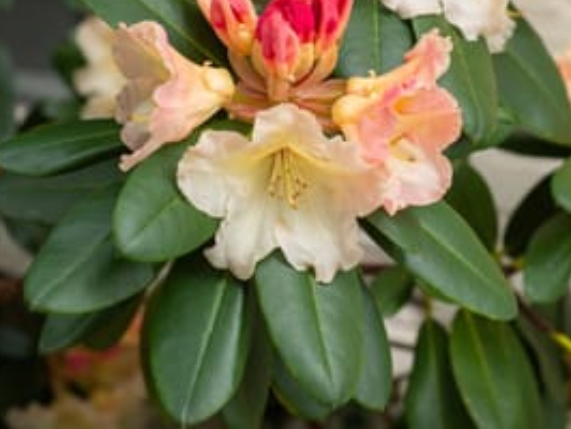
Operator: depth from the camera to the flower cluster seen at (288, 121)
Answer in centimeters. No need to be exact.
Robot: 97 centimeters
